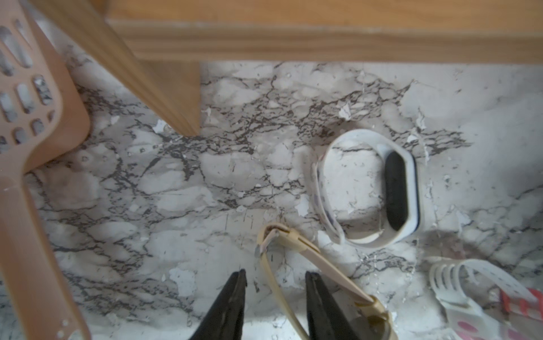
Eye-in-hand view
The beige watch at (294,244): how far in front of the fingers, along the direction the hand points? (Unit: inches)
0.8 in.
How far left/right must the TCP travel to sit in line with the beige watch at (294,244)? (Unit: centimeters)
1.2 cm to the right.
